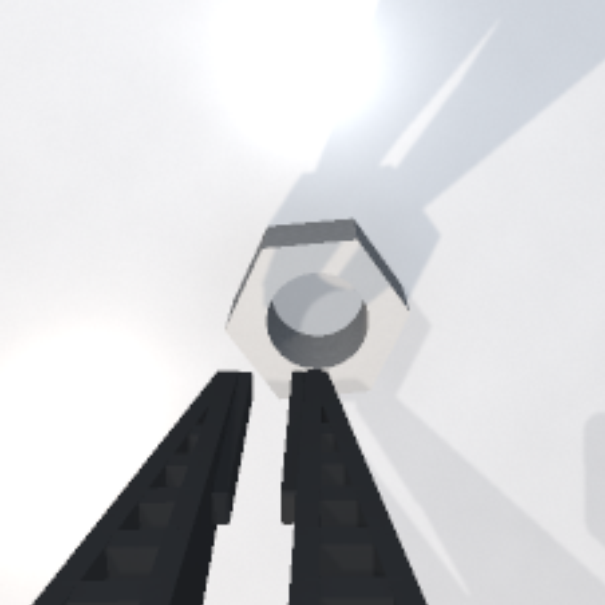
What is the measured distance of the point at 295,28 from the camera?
6.08 inches

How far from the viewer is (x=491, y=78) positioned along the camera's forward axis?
157mm

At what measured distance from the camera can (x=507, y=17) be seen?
0.153 metres

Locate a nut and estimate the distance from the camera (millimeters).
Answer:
[335,349], 169 millimeters

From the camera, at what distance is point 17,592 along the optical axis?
203 millimetres

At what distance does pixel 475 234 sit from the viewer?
169mm

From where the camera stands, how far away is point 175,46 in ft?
0.513
